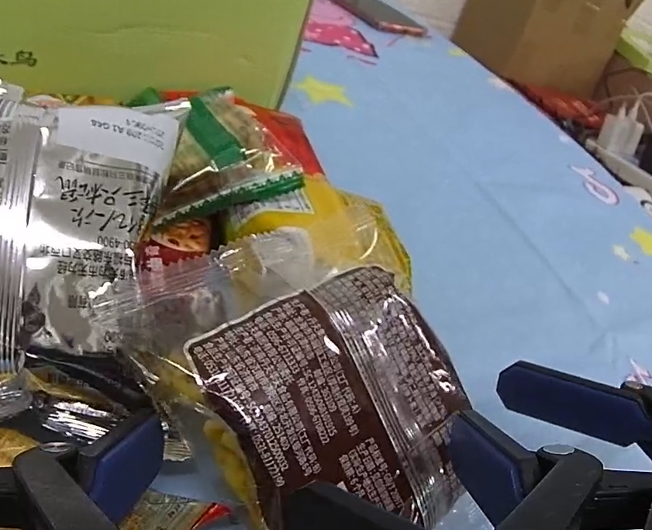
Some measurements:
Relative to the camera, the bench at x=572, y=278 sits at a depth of 33.1 cm.
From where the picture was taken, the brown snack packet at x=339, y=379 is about 15.8 cm away.
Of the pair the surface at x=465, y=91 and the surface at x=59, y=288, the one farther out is the surface at x=465, y=91.
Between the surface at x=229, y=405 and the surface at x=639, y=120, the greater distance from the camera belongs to the surface at x=639, y=120.
